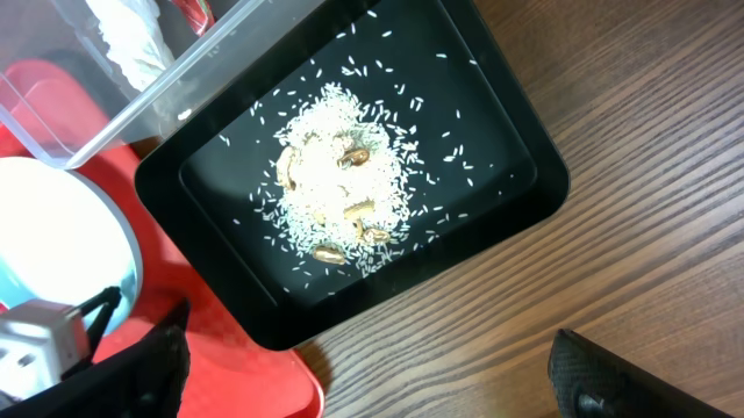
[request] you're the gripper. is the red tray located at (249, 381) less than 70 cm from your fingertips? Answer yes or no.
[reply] Yes.
